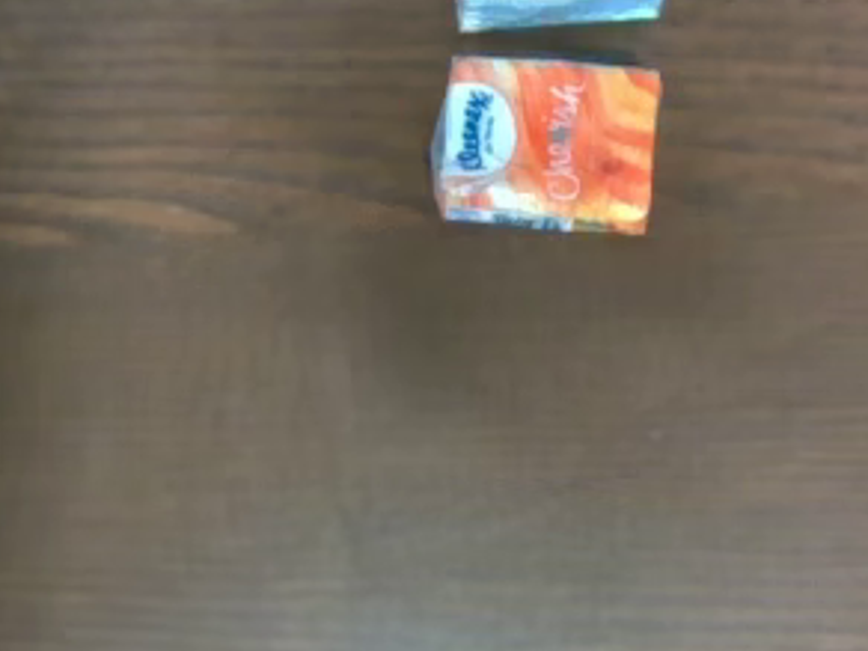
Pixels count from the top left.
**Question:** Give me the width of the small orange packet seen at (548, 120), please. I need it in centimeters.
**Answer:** about 7.3 cm

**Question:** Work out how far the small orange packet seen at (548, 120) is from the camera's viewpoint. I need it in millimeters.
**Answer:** about 328 mm

